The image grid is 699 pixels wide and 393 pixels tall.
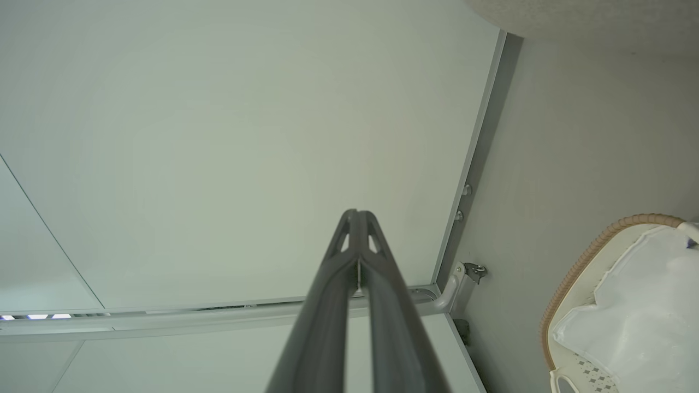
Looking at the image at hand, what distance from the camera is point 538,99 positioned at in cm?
56.4

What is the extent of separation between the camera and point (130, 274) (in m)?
0.770

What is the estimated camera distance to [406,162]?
0.721 m

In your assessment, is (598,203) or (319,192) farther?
(319,192)

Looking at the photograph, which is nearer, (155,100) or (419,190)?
(155,100)

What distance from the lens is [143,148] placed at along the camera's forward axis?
1.997 ft

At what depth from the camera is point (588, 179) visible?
1.553ft

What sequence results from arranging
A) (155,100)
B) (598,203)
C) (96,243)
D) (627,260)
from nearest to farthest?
(627,260), (598,203), (155,100), (96,243)

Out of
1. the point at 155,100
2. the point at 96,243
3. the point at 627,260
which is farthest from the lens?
the point at 96,243

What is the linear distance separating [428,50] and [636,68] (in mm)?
355

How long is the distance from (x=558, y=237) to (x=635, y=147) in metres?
0.207

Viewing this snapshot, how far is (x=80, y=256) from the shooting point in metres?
0.713

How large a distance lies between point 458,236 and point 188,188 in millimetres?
786

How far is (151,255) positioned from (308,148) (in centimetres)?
54.0

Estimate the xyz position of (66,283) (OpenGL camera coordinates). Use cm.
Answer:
(-82.0, -19.4, -74.5)

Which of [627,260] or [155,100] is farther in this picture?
[155,100]

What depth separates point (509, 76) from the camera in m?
0.615

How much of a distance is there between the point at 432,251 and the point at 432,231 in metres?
0.084

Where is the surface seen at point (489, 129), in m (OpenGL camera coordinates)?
(0.354, 0.221, -0.684)

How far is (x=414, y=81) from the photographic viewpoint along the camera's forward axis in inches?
24.19

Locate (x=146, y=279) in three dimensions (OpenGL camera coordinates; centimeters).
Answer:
(-60.6, -18.9, -78.8)

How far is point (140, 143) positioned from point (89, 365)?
2.101ft

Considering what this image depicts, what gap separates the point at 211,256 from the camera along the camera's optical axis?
0.784 m
